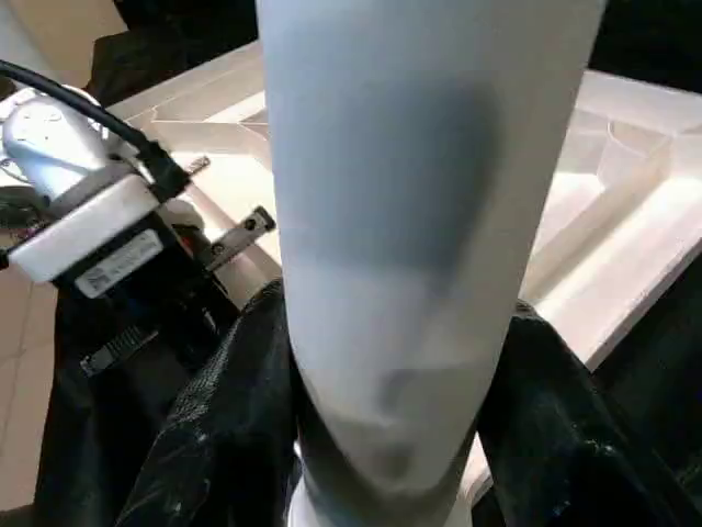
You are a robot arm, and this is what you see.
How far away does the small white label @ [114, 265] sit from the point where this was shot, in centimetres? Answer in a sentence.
The z-distance from the camera to the small white label @ [114, 265] is 16.9 centimetres.
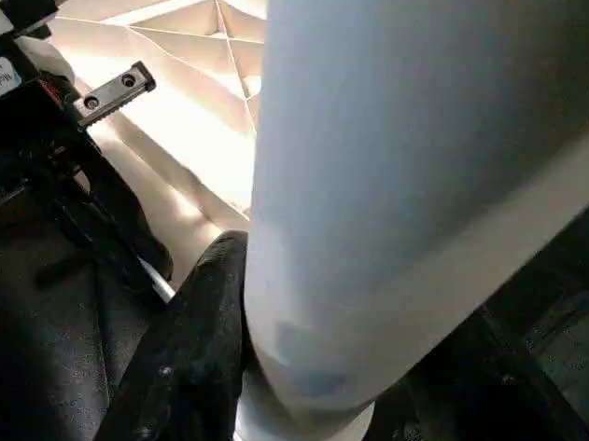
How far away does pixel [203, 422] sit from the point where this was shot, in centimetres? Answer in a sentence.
The z-distance from the camera to pixel [203, 422] is 6.3 centimetres.
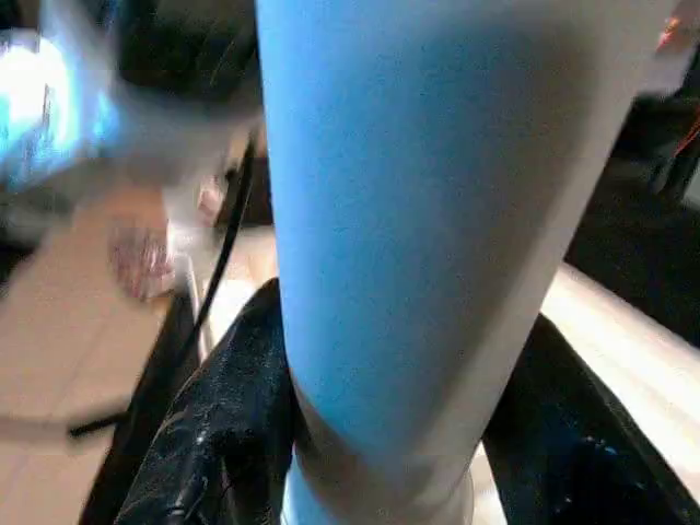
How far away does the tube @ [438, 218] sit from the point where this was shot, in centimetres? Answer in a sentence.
The z-distance from the camera to the tube @ [438, 218] is 5.1 centimetres.
